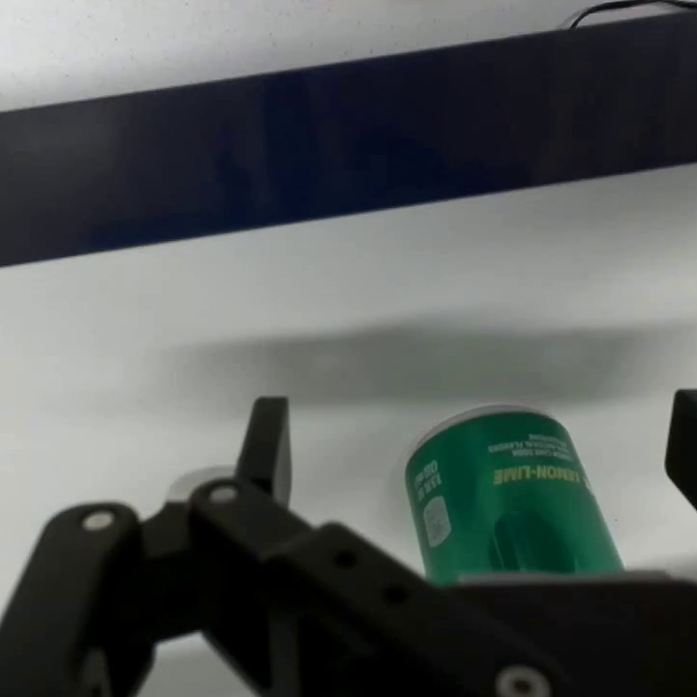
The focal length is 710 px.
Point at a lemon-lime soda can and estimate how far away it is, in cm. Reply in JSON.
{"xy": [514, 494], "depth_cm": 20.2}
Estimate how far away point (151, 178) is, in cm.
17.9
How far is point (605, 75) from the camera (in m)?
0.20
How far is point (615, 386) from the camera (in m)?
0.22
